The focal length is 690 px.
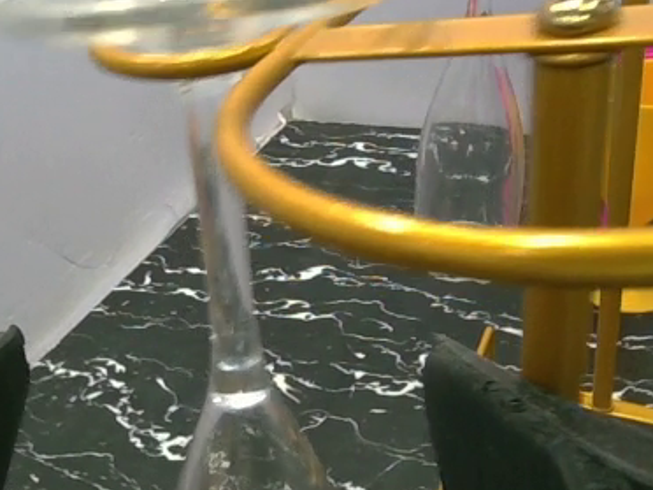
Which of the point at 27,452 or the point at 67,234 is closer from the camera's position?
the point at 27,452

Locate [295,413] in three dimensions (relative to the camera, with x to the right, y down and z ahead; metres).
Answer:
(-0.022, 0.119, 0.487)

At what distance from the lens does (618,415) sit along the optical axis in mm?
455

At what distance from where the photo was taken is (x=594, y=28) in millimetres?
87

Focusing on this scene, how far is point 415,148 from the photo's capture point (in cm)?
82.2

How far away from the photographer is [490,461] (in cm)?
11.5

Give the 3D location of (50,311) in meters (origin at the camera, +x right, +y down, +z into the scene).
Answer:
(-0.246, 0.059, 0.588)

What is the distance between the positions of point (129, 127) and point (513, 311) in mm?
398

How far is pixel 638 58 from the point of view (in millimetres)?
304

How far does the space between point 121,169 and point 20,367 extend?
0.556m

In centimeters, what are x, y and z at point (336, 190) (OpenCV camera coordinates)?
(0.9, -5.9, 75.8)

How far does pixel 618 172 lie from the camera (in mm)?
329

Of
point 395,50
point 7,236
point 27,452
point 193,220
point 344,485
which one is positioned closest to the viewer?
point 395,50

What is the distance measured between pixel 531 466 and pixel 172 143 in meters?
0.684

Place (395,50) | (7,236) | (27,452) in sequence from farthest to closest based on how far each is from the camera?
(7,236)
(27,452)
(395,50)

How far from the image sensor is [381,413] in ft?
1.572

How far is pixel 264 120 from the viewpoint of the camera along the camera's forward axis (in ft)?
3.000

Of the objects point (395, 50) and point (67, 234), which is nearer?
point (395, 50)

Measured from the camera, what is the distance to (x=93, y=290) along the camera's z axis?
2.056 ft

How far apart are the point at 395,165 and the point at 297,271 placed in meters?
0.218

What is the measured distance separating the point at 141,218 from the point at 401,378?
33.5 centimetres

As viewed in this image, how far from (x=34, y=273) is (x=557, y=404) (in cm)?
54.8

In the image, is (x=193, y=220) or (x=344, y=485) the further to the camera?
(x=193, y=220)
